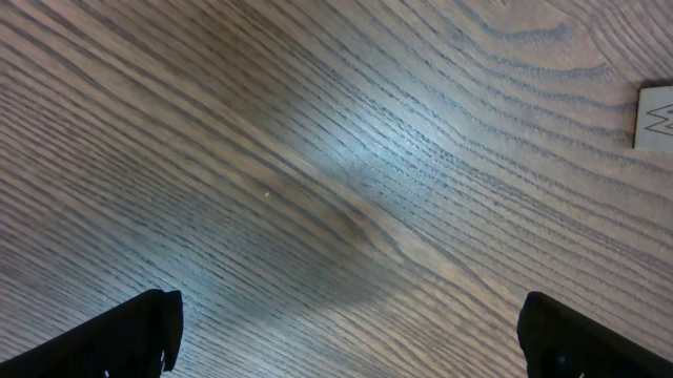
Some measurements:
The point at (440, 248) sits 17.2 cm from the camera.
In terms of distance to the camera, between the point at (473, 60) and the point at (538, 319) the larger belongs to the point at (473, 60).
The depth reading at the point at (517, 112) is 16.4 cm.
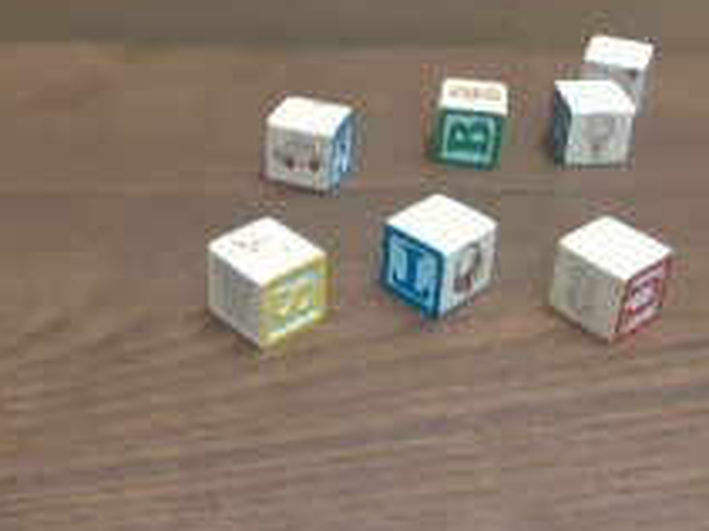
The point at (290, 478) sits 33.6 cm from the camera.
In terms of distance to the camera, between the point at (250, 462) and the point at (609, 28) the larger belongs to the point at (609, 28).
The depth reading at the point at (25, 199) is 46.3 cm.
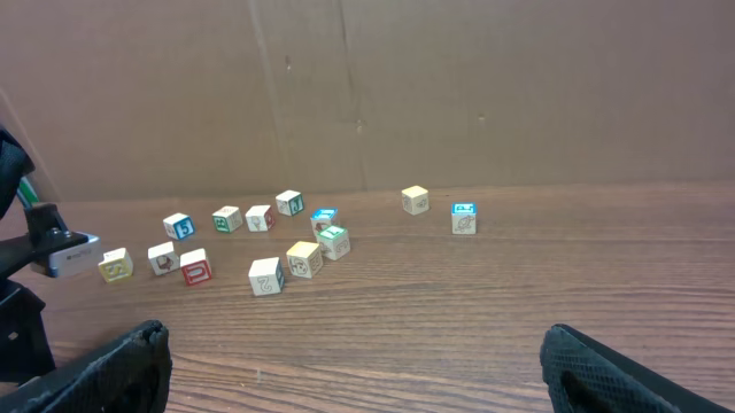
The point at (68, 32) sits 67.7 cm from the camera.
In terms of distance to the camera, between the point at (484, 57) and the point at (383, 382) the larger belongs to the point at (484, 57).
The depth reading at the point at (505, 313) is 34.8 cm.
